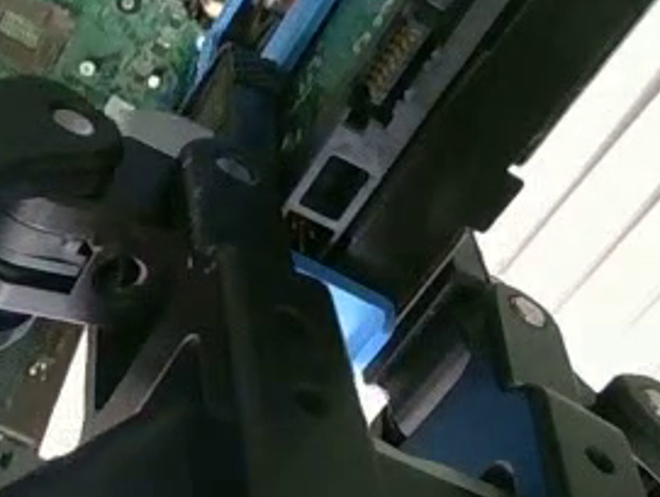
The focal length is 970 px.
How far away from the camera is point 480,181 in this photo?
13.5 cm

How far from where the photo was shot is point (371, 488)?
3.15 inches

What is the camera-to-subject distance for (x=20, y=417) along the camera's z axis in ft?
1.41

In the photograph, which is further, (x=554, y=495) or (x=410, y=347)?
(x=410, y=347)

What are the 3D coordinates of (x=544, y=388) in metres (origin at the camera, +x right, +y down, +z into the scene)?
(0.024, 0.016, 0.110)

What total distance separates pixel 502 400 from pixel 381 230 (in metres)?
0.03

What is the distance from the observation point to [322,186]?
136mm

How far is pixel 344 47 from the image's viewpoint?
13.8 cm

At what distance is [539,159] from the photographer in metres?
0.49

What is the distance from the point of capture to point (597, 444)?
103mm

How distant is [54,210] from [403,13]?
50mm

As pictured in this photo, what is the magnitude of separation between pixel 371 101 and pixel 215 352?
0.168ft

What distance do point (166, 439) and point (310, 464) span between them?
13 mm

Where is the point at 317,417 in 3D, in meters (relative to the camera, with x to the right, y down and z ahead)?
(-0.001, 0.014, 0.084)

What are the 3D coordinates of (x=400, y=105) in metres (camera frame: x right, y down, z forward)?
(0.009, -0.019, 0.129)

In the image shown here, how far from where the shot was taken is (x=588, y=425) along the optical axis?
0.10m

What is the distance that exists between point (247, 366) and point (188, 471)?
0.01 meters

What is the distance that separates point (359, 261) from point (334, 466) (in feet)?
0.20

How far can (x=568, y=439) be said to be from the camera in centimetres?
10.1

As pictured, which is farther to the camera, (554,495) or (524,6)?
(524,6)
